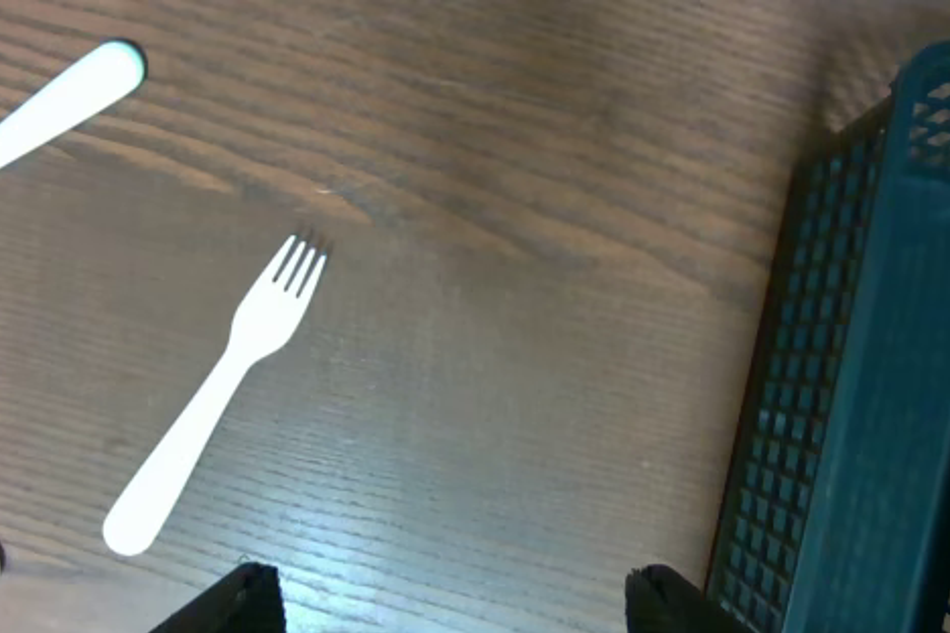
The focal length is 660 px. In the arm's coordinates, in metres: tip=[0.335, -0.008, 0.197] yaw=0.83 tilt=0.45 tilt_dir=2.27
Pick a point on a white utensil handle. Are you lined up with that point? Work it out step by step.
White utensil handle: at (145, 504)
Going straight down, the gripper lands at: (413, 436)
Error right in the image ≈ -0.120 m
Error up in the image ≈ -0.031 m
Image right, in the arm's axes = (cos(yaw), sin(yaw)) = (cos(0.83), sin(0.83)) = (0.675, 0.738)
Image up, in the arm's axes = (-sin(yaw), cos(yaw)) = (-0.738, 0.675)
Move = error right × image right + error up × image up = -0.120 × (0.675, 0.738) + (-0.031) × (-0.738, 0.675) = (-0.058, -0.109) m
New position = tip + move = (0.335, -0.008) + (-0.058, -0.109) = (0.277, -0.117) m
Distance to move = √((-0.058)² + (-0.109)²) = 0.123 m
Lined up (within 0.02 m)? 0.123 ≥ 0.02, so no
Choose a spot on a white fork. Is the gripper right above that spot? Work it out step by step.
White fork: at (270, 311)
Going straight down, the gripper lands at: (413, 436)
Error right in the image ≈ -0.065 m
Error up in the image ≈ 0.056 m
Image right, in the arm's axes = (cos(yaw), sin(yaw)) = (cos(0.83), sin(0.83)) = (0.675, 0.738)
Image up, in the arm's axes = (-sin(yaw), cos(yaw)) = (-0.738, 0.675)
Move = error right × image right + error up × image up = -0.065 × (0.675, 0.738) + 0.056 × (-0.738, 0.675) = (-0.085, -0.010) m
New position = tip + move = (0.335, -0.008) + (-0.085, -0.010) = (0.250, -0.018) m
Distance to move = √((-0.085)² + (-0.010)²) = 0.086 m
Lined up (within 0.02 m)? 0.086 ≥ 0.02, so no
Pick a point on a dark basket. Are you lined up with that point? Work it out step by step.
Dark basket: at (902, 556)
Going straight down, the gripper lands at: (413, 436)
Error right in the image ≈ 0.232 m
Error up in the image ≈ -0.055 m
Image right, in the arm's axes = (cos(yaw), sin(yaw)) = (cos(0.83), sin(0.83)) = (0.675, 0.738)
Image up, in the arm's axes = (-sin(yaw), cos(yaw)) = (-0.738, 0.675)
Move = error right × image right + error up × image up = 0.232 × (0.675, 0.738) + (-0.055) × (-0.738, 0.675) = (0.197, 0.134) m
New position = tip + move = (0.335, -0.008) + (0.197, 0.134) = (0.532, 0.126) m
Distance to move = √(0.197² + 0.134²) = 0.238 m
Lined up (within 0.02 m)? 0.238 ≥ 0.02, so no
